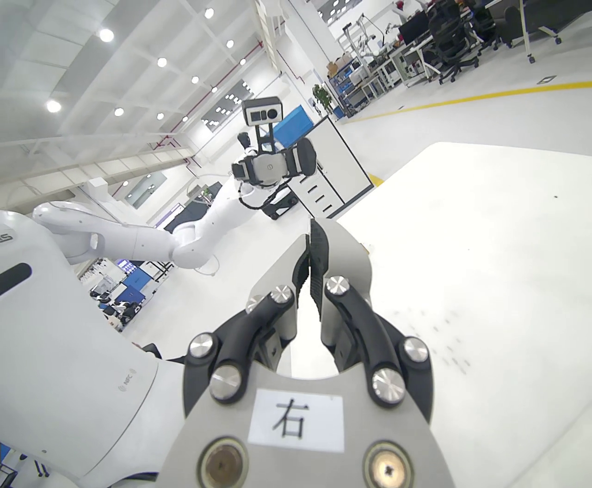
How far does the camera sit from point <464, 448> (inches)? Looks like 7.0 inches.
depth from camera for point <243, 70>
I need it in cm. I'd say 574.3 centimeters.
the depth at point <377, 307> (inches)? Approximately 14.2 inches.
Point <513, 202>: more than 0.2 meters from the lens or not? Yep
